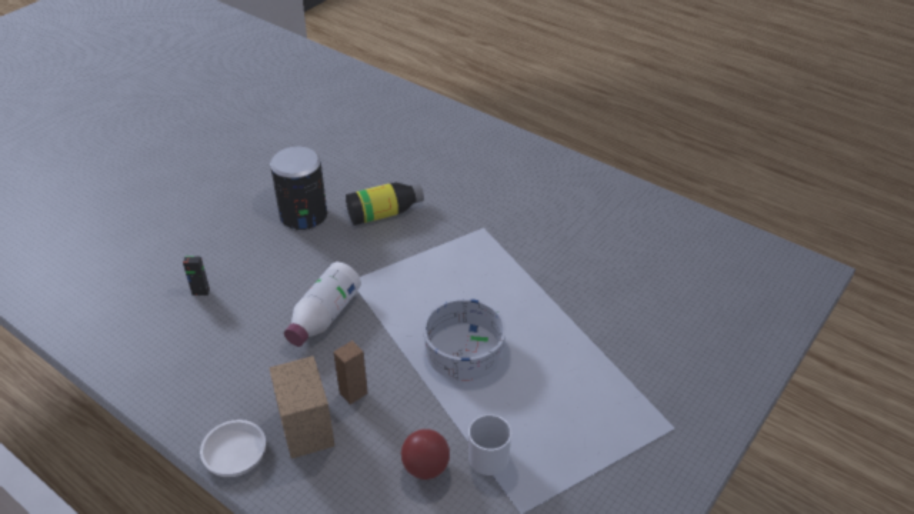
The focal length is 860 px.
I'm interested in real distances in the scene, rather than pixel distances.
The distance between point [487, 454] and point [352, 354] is 20.0 cm.
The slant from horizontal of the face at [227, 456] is 0 degrees.
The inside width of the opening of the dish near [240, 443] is 6.9 cm.
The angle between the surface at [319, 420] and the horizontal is 90 degrees.
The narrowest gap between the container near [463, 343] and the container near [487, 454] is 9.0 cm.
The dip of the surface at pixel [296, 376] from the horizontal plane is 0 degrees.
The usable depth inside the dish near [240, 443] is 1.1 cm.
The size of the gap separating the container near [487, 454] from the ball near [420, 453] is 2.2 cm.
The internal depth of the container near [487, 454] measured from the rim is 4.8 cm.
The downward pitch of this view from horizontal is 43 degrees.
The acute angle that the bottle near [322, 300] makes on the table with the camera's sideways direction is 64 degrees.
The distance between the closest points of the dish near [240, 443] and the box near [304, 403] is 2.3 cm.
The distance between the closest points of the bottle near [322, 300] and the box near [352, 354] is 8.1 cm.
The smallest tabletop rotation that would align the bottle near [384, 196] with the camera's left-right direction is 23 degrees.
